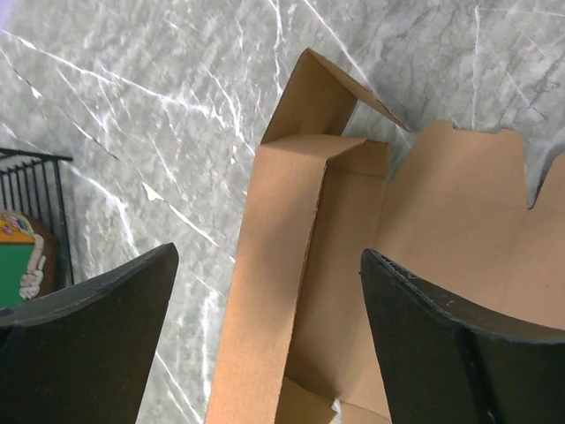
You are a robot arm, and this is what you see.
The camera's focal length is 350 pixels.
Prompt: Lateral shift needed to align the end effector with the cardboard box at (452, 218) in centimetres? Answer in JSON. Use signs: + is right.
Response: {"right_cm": 12.4}

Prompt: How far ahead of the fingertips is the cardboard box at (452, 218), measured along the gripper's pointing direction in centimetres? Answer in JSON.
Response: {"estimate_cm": 7.0}

